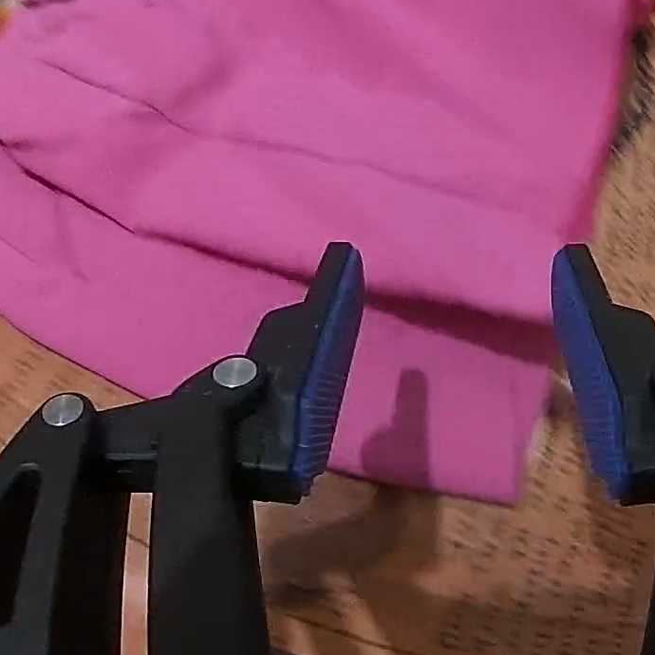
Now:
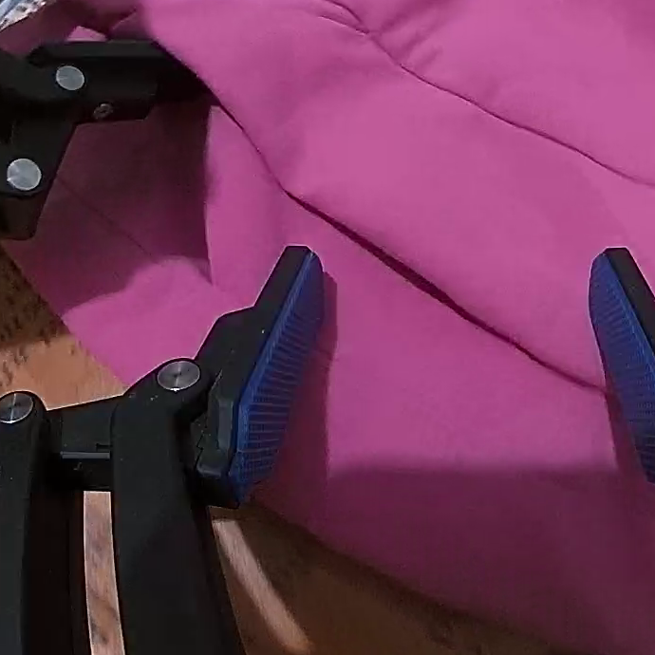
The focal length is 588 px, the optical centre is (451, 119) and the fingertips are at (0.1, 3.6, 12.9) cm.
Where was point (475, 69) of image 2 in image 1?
[237, 119]
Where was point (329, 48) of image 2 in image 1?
[141, 132]
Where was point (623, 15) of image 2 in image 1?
[348, 62]
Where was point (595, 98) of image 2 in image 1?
[318, 121]
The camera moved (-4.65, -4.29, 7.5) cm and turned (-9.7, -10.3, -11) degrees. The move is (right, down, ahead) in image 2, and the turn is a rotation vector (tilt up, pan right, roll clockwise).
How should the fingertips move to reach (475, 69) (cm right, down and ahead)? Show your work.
Same point in image 1: (237, 119)
Lens distortion: too large to triangulate
Estimated depth ≈ 16.2 cm
Right of the camera = (x - centre x) · depth / focal length = (475 - 451) · 16.2 / 588 = 0.7 cm
Down from the camera = (y - centre y) · depth / focal length = (69 - 119) · 16.2 / 588 = -1.4 cm
Offset = (right, down, depth) - fingertips = (0.7, -1.4, 16.2) - (0.1, 3.6, 12.9) = (0.6, -5.0, 3.3) cm
If I closed now, would that point be between the fingertips? no
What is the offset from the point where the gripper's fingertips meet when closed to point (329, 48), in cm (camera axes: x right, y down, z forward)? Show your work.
Same point in image 1: (141, 132)
Lens distortion: too large to triangulate
Estimated depth ≈ 15.1 cm
Right of the camera = (x - centre x) · depth / focal length = (329 - 451) · 15.1 / 588 = -3.1 cm
Down from the camera = (y - centre y) · depth / focal length = (48 - 119) · 15.1 / 588 = -1.8 cm
Offset = (right, down, depth) - fingertips = (-3.1, -1.8, 15.1) - (0.1, 3.6, 12.9) = (-3.2, -5.4, 2.2) cm
If I closed now, would that point be between the fingertips? no
